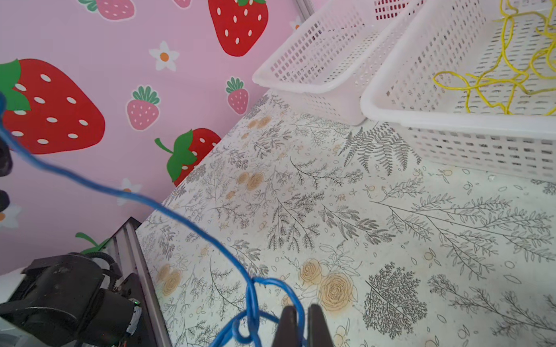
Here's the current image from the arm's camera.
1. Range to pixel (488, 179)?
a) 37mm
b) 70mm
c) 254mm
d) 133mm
c)
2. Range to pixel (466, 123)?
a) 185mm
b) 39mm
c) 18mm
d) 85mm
a)
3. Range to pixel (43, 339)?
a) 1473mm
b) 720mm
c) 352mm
c)
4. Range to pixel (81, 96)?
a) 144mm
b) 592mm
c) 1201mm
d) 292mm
b)
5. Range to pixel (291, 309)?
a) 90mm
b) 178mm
a)
